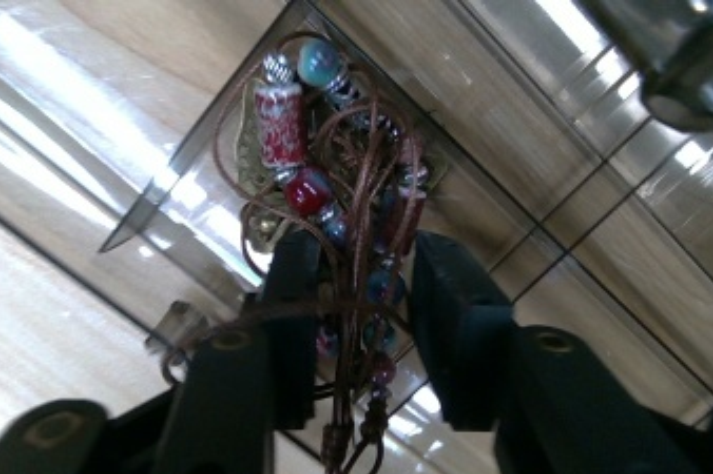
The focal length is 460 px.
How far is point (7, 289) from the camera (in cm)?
11.7
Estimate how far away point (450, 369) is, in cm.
7.5
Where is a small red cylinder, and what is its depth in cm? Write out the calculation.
Position in the image: (277, 97)
Edges: (277, 86), (283, 167)
Span in the image = √((283 - 277)² + (167 - 86)²) = 81 px
True span ≈ 1.6 cm
Depth = focal length · true span / span in the image = 460 · 1.6 / 81 = 9.1 cm
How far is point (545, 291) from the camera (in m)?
0.117
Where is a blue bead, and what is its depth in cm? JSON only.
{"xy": [317, 57], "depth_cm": 8.9}
